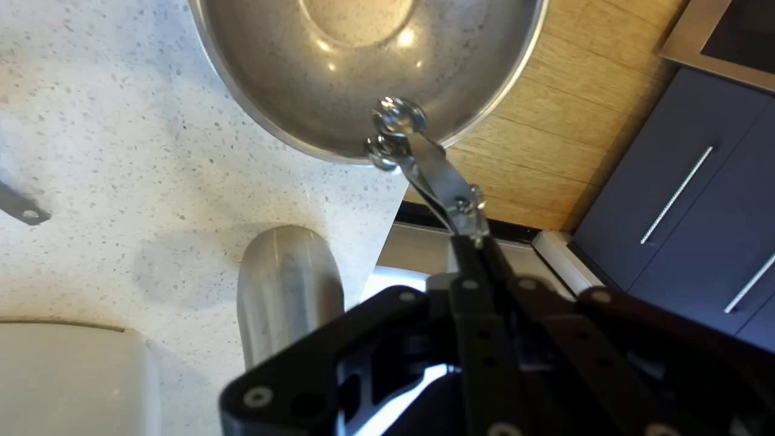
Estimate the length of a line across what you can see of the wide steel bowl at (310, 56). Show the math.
Physical size ≈ 17.4 cm
Edge pixels: (224, 82), (514, 82)
Apparent size = 514 - 224 = 290 px
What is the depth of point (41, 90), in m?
0.282
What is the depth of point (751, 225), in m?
1.137
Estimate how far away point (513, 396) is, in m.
0.076
